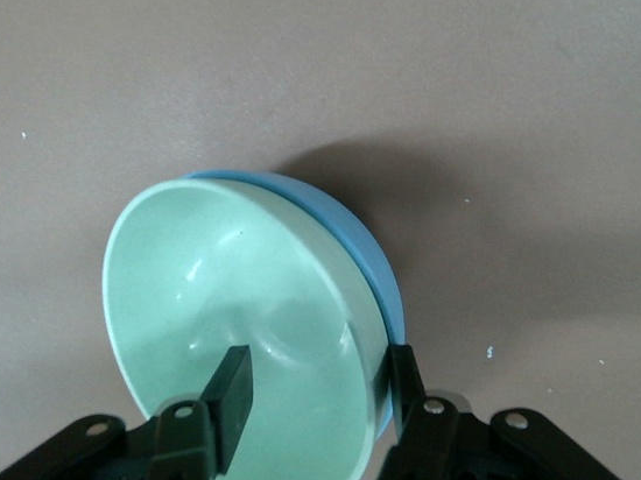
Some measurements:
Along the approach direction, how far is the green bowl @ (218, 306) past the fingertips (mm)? 53 mm along the approach axis.
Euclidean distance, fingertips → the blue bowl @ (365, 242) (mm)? The fingertips are 48 mm from the blue bowl @ (365, 242).
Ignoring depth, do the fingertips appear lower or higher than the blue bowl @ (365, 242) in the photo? In the photo, the fingertips appear lower than the blue bowl @ (365, 242).
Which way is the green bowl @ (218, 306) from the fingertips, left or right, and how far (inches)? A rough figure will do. 2 in left, more or less.
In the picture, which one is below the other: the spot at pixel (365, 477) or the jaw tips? The spot at pixel (365, 477) appears below the jaw tips in the picture.
